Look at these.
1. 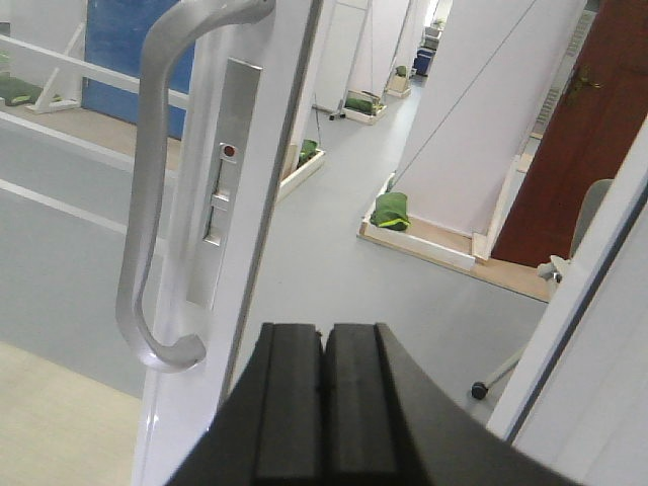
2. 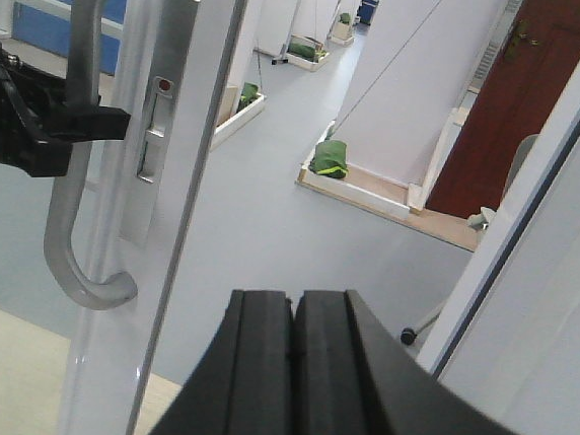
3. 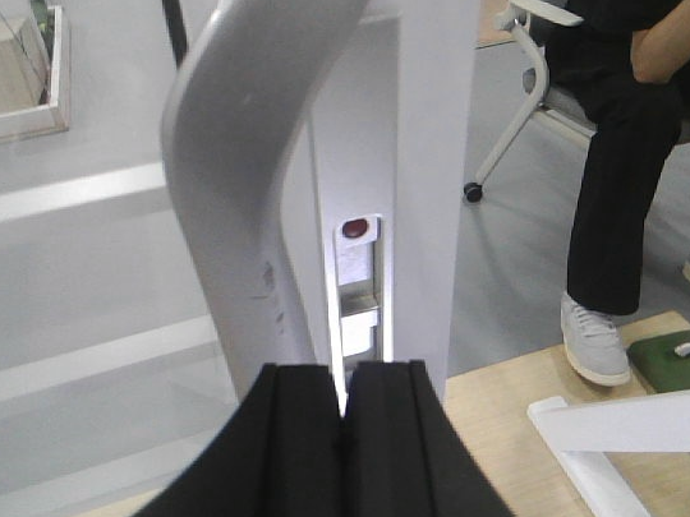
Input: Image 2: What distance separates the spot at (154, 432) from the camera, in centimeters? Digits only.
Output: 7
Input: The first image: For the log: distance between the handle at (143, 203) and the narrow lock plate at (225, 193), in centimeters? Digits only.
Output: 7
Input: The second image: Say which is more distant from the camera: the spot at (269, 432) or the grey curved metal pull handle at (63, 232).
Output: grey curved metal pull handle at (63, 232)
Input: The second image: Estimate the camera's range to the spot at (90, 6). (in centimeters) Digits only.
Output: 31
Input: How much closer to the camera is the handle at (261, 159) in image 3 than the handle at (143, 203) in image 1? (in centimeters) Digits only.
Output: 25
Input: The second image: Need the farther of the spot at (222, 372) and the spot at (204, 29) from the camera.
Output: spot at (204, 29)
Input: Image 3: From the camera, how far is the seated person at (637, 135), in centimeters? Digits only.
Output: 114
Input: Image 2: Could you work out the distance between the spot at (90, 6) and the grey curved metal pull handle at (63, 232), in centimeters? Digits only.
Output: 18
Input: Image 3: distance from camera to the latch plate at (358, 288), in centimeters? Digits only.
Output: 22
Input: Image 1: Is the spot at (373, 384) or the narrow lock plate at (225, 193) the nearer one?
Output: spot at (373, 384)
